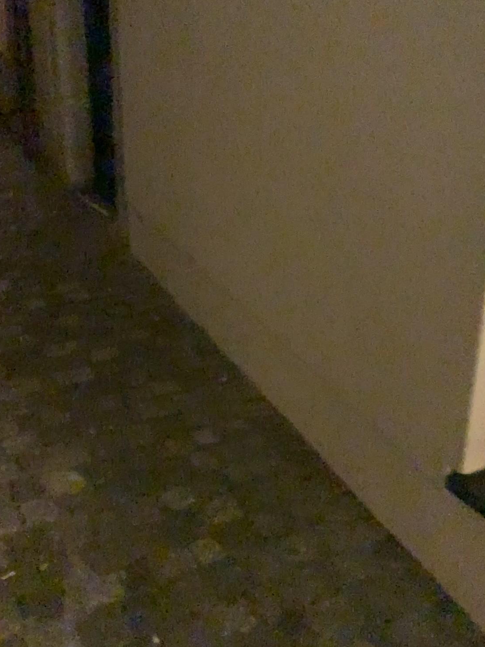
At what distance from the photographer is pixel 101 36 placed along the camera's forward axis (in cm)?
426

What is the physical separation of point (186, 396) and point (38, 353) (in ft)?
2.00

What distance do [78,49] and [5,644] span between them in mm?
3768

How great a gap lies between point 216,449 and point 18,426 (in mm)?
612

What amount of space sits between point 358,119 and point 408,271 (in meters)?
0.40

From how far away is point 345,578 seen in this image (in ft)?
5.57

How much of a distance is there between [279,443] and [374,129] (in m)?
1.01

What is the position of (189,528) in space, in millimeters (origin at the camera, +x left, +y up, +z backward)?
(132, -519, -1838)

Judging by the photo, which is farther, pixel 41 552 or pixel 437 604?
pixel 41 552

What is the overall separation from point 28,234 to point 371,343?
250 cm

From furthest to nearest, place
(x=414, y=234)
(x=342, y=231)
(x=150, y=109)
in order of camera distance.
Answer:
(x=150, y=109)
(x=342, y=231)
(x=414, y=234)

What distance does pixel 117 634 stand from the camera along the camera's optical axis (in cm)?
156

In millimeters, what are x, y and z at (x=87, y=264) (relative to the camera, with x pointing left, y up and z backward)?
(733, 280, -3391)

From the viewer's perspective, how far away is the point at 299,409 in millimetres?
2196

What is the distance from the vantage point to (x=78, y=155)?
15.6 feet

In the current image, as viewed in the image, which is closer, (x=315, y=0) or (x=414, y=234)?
(x=414, y=234)

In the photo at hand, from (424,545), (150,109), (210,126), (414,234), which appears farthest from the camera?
(150,109)

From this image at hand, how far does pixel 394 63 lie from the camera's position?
5.04 feet

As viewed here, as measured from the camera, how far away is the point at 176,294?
301 cm

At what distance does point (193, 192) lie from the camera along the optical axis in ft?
8.84

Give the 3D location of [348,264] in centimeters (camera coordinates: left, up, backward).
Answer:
(-28, 15, -184)

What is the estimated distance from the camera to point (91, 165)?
462 centimetres
